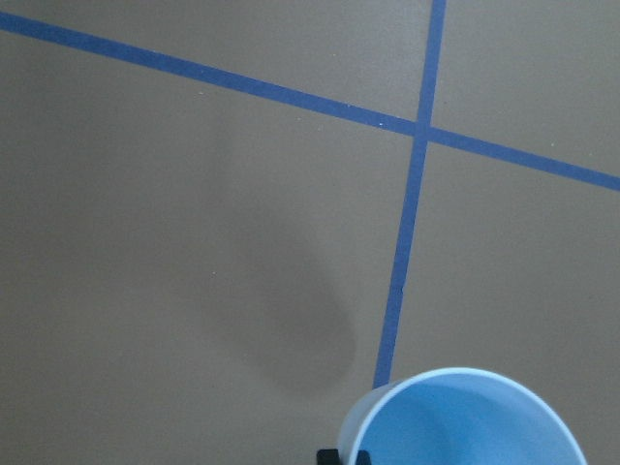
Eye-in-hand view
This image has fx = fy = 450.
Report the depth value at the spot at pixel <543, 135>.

315 mm.

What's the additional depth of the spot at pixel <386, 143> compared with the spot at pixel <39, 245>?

47 mm.

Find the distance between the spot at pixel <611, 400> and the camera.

314 mm.

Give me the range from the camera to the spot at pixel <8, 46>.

244 mm.

